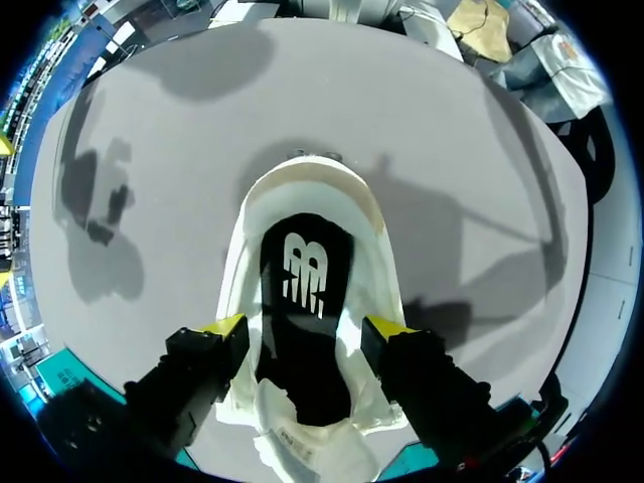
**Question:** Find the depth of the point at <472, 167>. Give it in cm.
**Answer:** Looks like 18.0 cm.

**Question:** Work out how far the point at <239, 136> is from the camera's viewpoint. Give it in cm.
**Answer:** It's roughly 17.1 cm from the lens.

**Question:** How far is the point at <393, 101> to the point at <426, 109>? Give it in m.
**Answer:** About 0.039 m apart.

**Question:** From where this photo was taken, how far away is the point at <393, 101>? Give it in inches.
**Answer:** Its depth is about 6.8 in.

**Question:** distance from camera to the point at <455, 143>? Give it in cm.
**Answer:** Around 17.7 cm.

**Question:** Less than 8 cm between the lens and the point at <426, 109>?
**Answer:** no

